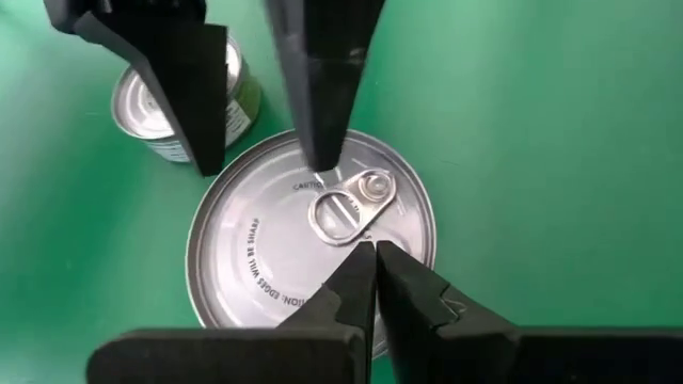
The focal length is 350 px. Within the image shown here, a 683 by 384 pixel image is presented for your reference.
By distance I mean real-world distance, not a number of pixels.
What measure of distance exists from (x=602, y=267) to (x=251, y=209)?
151 mm

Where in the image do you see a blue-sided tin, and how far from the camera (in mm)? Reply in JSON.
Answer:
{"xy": [311, 254], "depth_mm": 117}

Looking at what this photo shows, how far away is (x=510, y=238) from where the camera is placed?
0.532 ft

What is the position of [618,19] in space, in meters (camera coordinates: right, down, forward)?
(0.157, -0.101, 0.197)

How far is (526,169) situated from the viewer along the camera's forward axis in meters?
0.174

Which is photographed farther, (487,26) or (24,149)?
(24,149)

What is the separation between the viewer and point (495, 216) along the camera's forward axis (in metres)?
0.168

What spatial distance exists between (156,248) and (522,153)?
21.0 centimetres

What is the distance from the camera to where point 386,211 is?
0.415 feet

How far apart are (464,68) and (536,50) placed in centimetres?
4.2

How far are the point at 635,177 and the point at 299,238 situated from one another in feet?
0.524

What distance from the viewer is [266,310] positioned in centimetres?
11.2

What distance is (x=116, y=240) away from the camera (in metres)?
0.209

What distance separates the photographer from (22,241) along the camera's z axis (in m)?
0.224

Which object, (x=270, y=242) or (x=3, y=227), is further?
(x=3, y=227)

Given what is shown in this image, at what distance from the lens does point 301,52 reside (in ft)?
0.309

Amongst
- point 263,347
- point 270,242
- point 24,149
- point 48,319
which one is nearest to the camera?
point 263,347

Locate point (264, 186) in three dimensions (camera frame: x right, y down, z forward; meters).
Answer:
(-0.030, -0.003, 0.129)
